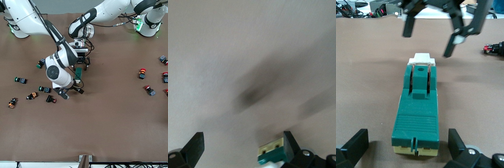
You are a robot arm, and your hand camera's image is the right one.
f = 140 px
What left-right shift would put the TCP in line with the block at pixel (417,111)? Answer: 1.1 cm to the right.
